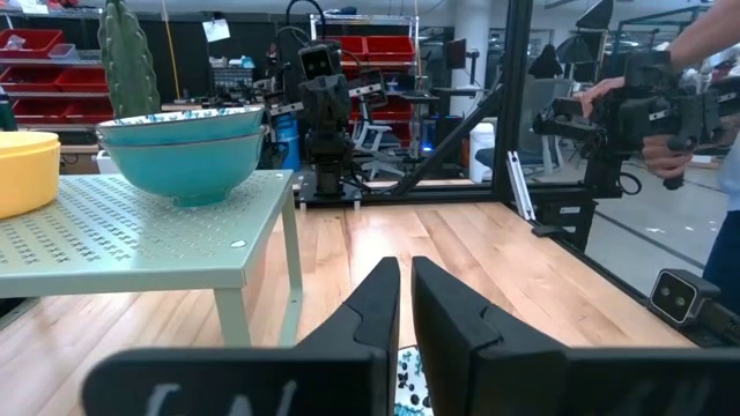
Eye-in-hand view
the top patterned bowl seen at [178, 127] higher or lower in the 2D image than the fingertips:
Higher.
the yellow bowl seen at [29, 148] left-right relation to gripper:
Left.
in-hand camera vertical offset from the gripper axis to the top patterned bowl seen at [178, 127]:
Up 25 millimeters.
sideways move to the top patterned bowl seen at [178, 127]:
Left 136 millimeters.
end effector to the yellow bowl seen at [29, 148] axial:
172 millimeters.
